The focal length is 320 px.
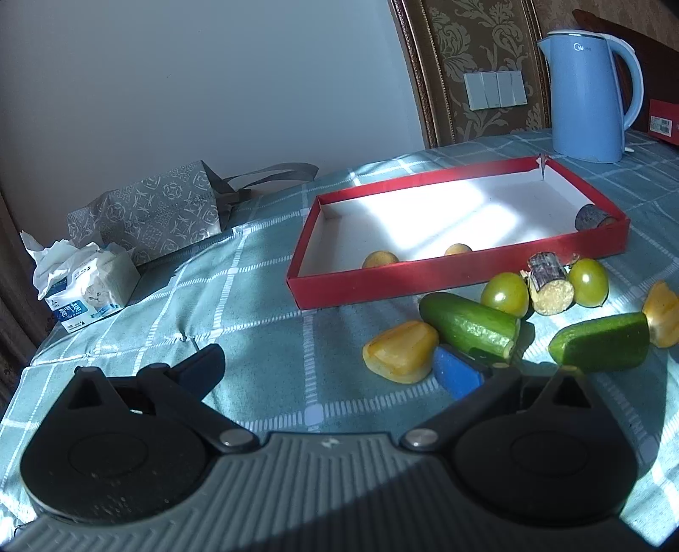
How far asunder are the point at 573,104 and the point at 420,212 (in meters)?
0.364

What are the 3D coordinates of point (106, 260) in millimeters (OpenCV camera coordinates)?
(-301, -12, 349)

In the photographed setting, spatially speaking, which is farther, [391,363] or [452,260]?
[452,260]

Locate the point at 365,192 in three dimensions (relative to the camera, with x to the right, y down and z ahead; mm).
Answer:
(46, -100, 399)

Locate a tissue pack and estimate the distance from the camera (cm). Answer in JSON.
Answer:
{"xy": [87, 288], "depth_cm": 32.6}

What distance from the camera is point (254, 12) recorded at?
0.520 metres

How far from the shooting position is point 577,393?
0.066 metres

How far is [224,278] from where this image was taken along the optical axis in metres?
0.350

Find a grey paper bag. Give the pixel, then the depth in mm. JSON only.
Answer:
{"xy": [148, 209], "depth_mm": 430}

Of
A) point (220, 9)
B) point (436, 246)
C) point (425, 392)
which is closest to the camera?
point (425, 392)

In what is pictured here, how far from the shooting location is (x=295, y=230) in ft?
1.341

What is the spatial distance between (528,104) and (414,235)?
2.069ft

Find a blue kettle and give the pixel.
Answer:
[587,93]

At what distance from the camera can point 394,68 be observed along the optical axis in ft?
1.983

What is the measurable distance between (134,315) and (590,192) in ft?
1.783

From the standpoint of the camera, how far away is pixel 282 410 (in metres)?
0.186

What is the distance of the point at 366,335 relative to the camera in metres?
0.224

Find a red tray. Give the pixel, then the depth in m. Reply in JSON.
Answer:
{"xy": [444, 276], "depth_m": 0.229}

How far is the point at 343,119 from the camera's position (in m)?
0.663

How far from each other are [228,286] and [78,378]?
26.5 cm

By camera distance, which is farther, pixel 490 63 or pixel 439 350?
pixel 490 63
